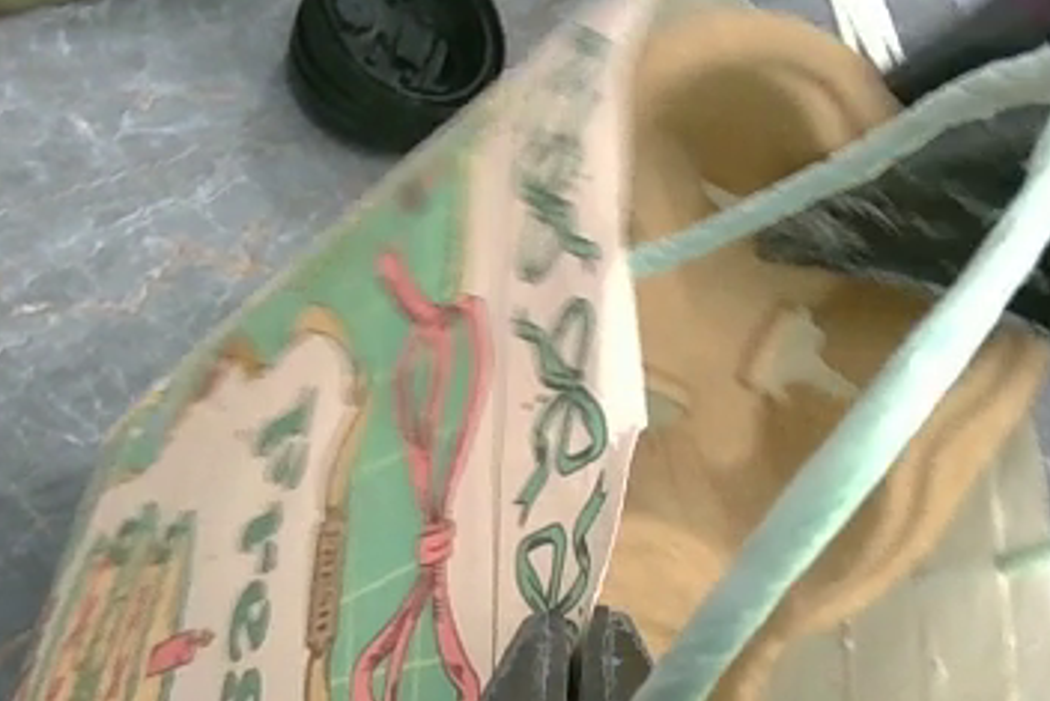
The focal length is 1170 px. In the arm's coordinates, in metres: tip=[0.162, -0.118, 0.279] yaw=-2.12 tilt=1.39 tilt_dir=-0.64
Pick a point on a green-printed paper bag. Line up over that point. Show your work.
Green-printed paper bag: pixel (380, 472)
Spot straight below the gripper: (580, 636)
Offset right in the picture: about -0.012 m
Offset up in the picture: about 0.047 m
Picture right, in the arm's axes = (cos(yaw), sin(yaw)) = (cos(-2.12), sin(-2.12)) = (-0.522, -0.853)
Picture up, in the arm's axes = (-sin(yaw), cos(yaw)) = (0.853, -0.522)
Move = offset right * picture right + offset up * picture up = -0.012 * (-0.522, -0.853) + 0.047 * (0.853, -0.522) = (0.046, -0.014) m
Goal = tip + move = (0.162, -0.118) + (0.046, -0.014) = (0.208, -0.132) m
Length of the move = sqrt(0.046^2 + (-0.014)^2) = 0.048 m
Lined up before moving (within 0.02 m)? 0.048 >= 0.02, so no
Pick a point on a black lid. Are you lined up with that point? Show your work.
Black lid: pixel (401, 31)
Spot straight below the gripper: (580, 636)
Offset right in the picture: about 0.029 m (as if seen from straight overhead; perspective puts the point's pixel left of the landing spot)
Offset up in the picture: about 0.363 m
Picture right, in the arm's axes = (cos(yaw), sin(yaw)) = (cos(-2.12), sin(-2.12)) = (-0.522, -0.853)
Picture up, in the arm's axes = (-sin(yaw), cos(yaw)) = (0.853, -0.522)
Move = offset right * picture right + offset up * picture up = 0.029 * (-0.522, -0.853) + 0.363 * (0.853, -0.522) = (0.295, -0.214) m
Goal = tip + move = (0.162, -0.118) + (0.295, -0.214) = (0.457, -0.332) m
Length of the move = sqrt(0.295^2 + (-0.214)^2) = 0.364 m
Lined up (within 0.02 m)? 0.364 >= 0.02, so no
